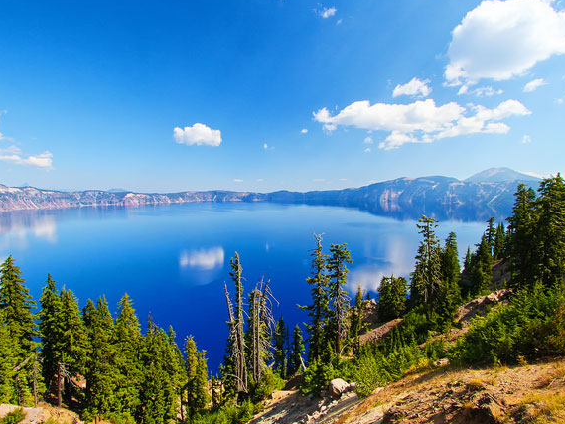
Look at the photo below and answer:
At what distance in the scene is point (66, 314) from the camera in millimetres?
27787

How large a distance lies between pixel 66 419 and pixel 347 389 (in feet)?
96.9

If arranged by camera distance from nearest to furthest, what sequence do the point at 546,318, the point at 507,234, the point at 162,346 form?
the point at 546,318 → the point at 162,346 → the point at 507,234

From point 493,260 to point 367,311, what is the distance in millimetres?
26601

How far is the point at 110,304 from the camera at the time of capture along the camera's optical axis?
72.6 m

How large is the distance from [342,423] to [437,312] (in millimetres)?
23461

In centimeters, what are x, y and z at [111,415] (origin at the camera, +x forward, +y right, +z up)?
(2738, -1601, -1957)

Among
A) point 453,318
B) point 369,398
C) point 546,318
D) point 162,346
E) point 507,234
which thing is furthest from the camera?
point 507,234

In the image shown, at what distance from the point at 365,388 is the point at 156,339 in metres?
31.3

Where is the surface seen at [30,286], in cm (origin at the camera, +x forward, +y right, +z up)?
(8749, -7411, -2236)

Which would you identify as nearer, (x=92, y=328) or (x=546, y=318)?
(x=546, y=318)

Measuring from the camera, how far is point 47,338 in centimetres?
2885

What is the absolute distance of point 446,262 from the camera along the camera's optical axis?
130 feet

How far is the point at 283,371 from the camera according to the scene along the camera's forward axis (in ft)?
143

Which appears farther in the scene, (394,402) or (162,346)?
(162,346)

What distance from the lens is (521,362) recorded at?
696cm

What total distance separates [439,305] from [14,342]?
1605 inches

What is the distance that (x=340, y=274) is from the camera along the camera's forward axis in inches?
867

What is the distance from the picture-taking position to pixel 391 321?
3637cm

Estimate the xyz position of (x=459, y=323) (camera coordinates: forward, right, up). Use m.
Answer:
(25.81, 18.55, -11.58)

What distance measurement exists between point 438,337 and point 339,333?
770 centimetres

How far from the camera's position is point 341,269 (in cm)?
2201

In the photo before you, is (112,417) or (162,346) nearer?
(112,417)
